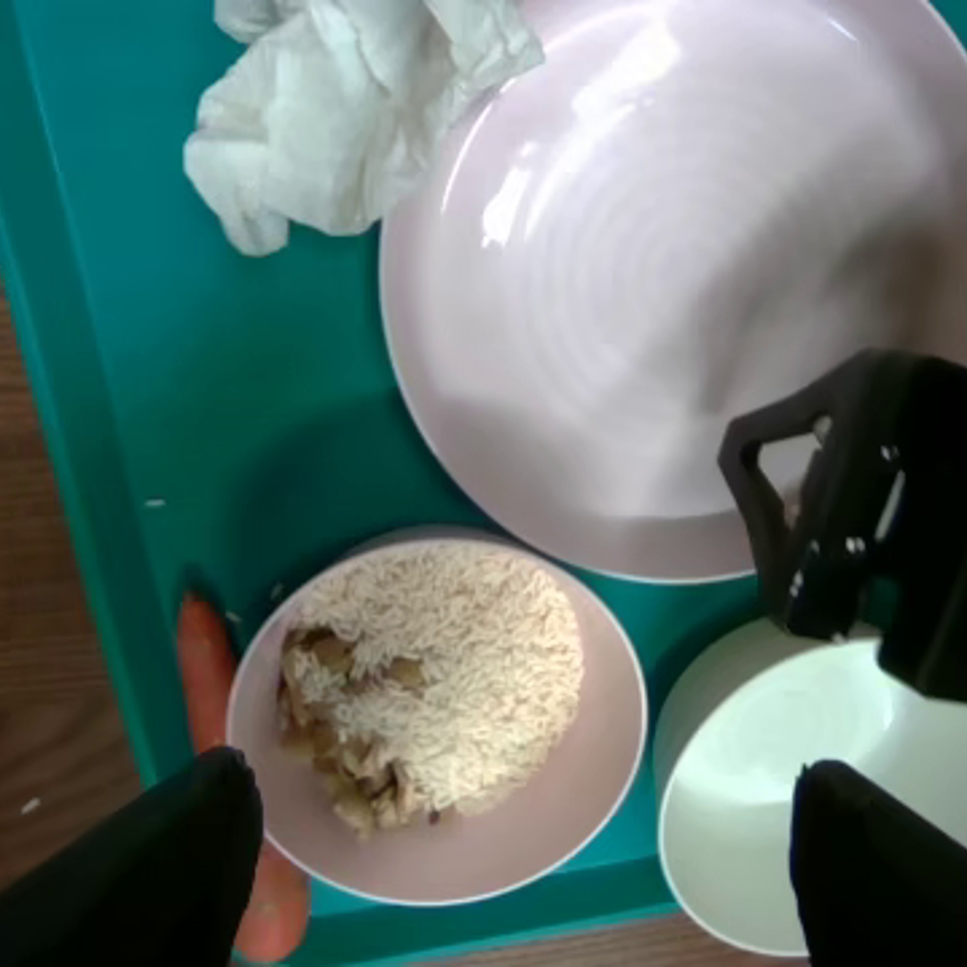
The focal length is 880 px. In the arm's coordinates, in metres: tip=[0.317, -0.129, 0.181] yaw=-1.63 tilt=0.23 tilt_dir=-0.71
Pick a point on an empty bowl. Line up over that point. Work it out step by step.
Empty bowl: at (737, 807)
Spot straight below the gripper: (445, 449)
Gap right in the picture ~ 0.102 m
Gap up in the picture ~ -0.133 m
Picture right, in the arm's axes = (cos(yaw), sin(yaw)) = (cos(-1.63), sin(-1.63)) = (-0.059, -0.998)
Picture up, in the arm's axes = (-sin(yaw), cos(yaw)) = (0.998, -0.059)
Move = gap right * picture right + gap up * picture up = 0.102 * (-0.059, -0.998) + (-0.133) * (0.998, -0.059) = (-0.139, -0.094) m
Target = tip + move = (0.317, -0.129) + (-0.139, -0.094) = (0.178, -0.223) m
Distance to move = sqrt((-0.139)**2 + (-0.094)**2) = 0.168 m
Lined up before the move (within 0.02 m)? 0.168 >= 0.02, so no
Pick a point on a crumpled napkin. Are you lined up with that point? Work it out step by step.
Crumpled napkin: at (350, 108)
Spot straight below the gripper: (445, 449)
Gap right in the picture ~ -0.022 m
Gap up in the picture ~ 0.089 m
Picture right, in the arm's axes = (cos(yaw), sin(yaw)) = (cos(-1.63), sin(-1.63)) = (-0.059, -0.998)
Picture up, in the arm's axes = (-sin(yaw), cos(yaw)) = (0.998, -0.059)
Move = gap right * picture right + gap up * picture up = -0.022 * (-0.059, -0.998) + 0.089 * (0.998, -0.059) = (0.090, 0.017) m
Target = tip + move = (0.317, -0.129) + (0.090, 0.017) = (0.407, -0.112) m
Distance to move = sqrt(0.090**2 + 0.017**2) = 0.092 m
Lined up (within 0.02 m)? 0.092 >= 0.02, so no
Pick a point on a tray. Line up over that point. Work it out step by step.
Tray: at (594, 895)
Spot straight below the gripper: (445, 449)
Gap right in the picture ~ 0.053 m
Gap up in the picture ~ -0.173 m
Picture right, in the arm's axes = (cos(yaw), sin(yaw)) = (cos(-1.63), sin(-1.63)) = (-0.059, -0.998)
Picture up, in the arm's axes = (-sin(yaw), cos(yaw)) = (0.998, -0.059)
Move = gap right * picture right + gap up * picture up = 0.053 * (-0.059, -0.998) + (-0.173) * (0.998, -0.059) = (-0.176, -0.043) m
Target = tip + move = (0.317, -0.129) + (-0.176, -0.043) = (0.141, -0.172) m
Distance to move = sqrt((-0.176)**2 + (-0.043)**2) = 0.181 m
Lined up before the move (within 0.02 m)? 0.181 >= 0.02, so no
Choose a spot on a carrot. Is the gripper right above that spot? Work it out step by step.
Carrot: at (213, 670)
Spot straight below the gripper: (445, 449)
Gap right in the picture ~ -0.071 m
Gap up in the picture ~ -0.069 m
Picture right, in the arm's axes = (cos(yaw), sin(yaw)) = (cos(-1.63), sin(-1.63)) = (-0.059, -0.998)
Picture up, in the arm's axes = (-sin(yaw), cos(yaw)) = (0.998, -0.059)
Move = gap right * picture right + gap up * picture up = -0.071 * (-0.059, -0.998) + (-0.069) * (0.998, -0.059) = (-0.065, 0.075) m
Target = tip + move = (0.317, -0.129) + (-0.065, 0.075) = (0.252, -0.054) m
Distance to move = sqrt((-0.065)**2 + 0.075**2) = 0.099 m
Lined up (within 0.02 m)? 0.099 >= 0.02, so no
